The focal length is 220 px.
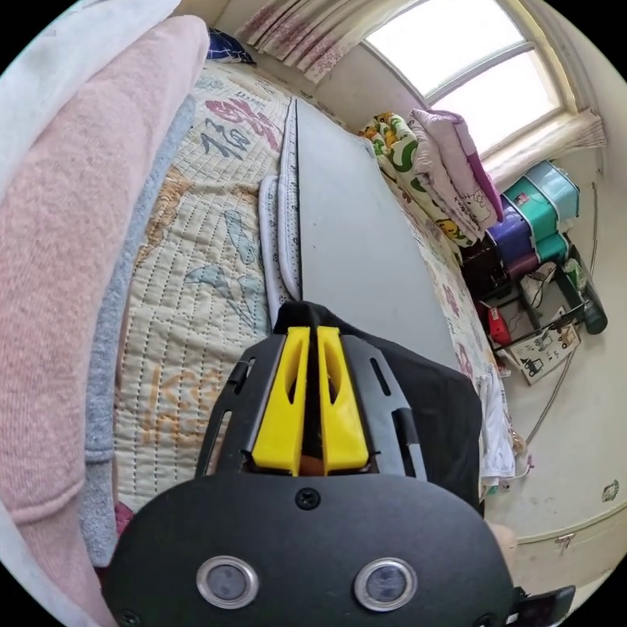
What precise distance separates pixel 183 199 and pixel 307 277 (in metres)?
0.161

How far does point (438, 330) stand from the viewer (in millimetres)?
443

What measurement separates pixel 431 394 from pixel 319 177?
0.412 m

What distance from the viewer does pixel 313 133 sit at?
1.727 ft

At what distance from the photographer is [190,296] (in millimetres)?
164

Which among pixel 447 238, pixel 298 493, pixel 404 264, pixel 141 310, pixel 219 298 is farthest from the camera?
pixel 447 238

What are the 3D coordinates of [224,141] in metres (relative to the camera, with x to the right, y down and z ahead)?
(-0.141, -0.276, 0.278)

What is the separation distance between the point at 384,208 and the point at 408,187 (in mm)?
647

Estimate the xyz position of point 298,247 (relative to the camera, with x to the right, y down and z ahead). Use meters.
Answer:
(-0.017, -0.076, 0.252)

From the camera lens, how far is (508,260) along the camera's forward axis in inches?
58.26

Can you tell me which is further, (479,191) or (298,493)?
(479,191)

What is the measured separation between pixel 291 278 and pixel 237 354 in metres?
0.096

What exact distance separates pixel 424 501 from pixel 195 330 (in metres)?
0.168

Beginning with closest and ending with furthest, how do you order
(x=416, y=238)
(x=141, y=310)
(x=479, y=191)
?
1. (x=141, y=310)
2. (x=416, y=238)
3. (x=479, y=191)

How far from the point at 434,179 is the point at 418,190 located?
11.1 cm

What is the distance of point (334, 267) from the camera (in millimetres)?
275

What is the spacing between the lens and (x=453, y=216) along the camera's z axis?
1098mm

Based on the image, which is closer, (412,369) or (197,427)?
(197,427)

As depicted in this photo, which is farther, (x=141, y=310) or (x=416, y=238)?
(x=416, y=238)

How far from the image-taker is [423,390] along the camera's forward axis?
272 mm

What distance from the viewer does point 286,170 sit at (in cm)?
32.8

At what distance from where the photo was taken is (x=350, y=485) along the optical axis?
4.6 cm

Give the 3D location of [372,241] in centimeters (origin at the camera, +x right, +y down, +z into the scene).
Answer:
(11.0, -13.4, 39.7)
